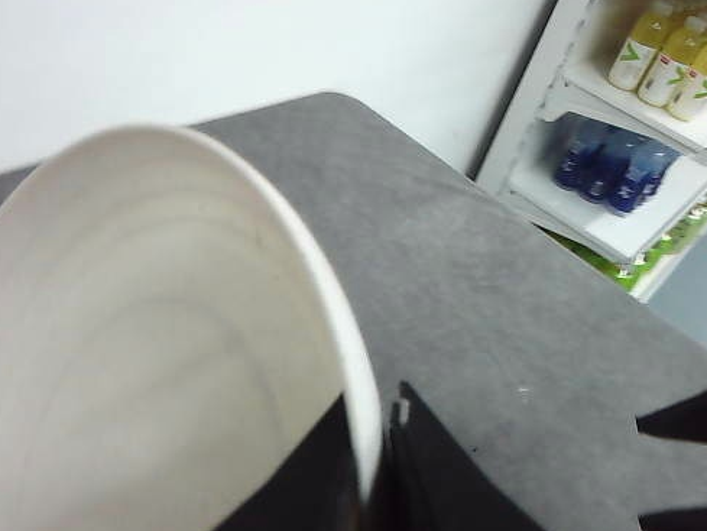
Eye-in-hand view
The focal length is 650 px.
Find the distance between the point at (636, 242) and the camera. 157.7 centimetres.
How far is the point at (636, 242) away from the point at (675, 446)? 100.6 centimetres.
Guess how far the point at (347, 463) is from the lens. 9.6 centimetres.
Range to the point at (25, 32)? 61.4 centimetres.
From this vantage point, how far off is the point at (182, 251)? 17.1 centimetres.
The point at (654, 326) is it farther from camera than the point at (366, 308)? Yes.
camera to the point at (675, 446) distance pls 66.8 centimetres.
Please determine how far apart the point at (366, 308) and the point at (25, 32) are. 41.7 centimetres.
